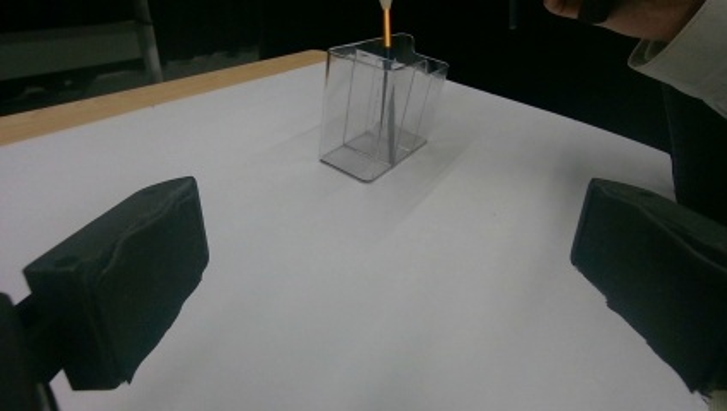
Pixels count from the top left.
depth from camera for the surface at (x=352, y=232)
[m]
0.279
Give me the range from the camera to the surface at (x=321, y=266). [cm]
24.6
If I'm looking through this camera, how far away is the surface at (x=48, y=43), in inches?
53.1
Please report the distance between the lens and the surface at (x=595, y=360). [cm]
21.7
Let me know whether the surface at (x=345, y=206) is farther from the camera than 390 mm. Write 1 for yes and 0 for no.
0
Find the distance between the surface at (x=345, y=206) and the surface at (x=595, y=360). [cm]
19.6
